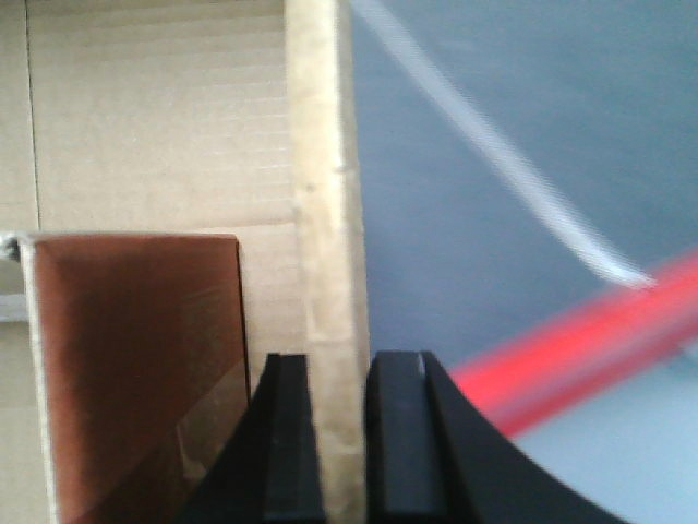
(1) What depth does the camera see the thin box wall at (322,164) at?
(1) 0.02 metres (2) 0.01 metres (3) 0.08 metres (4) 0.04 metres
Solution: 3
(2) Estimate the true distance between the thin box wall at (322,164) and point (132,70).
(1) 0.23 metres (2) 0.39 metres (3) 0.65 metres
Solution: 1
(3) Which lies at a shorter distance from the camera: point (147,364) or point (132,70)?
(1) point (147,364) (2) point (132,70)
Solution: 1
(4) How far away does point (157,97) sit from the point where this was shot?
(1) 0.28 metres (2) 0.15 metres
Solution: 1
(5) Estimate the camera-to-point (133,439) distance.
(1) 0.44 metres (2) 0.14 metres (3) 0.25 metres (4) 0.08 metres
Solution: 2
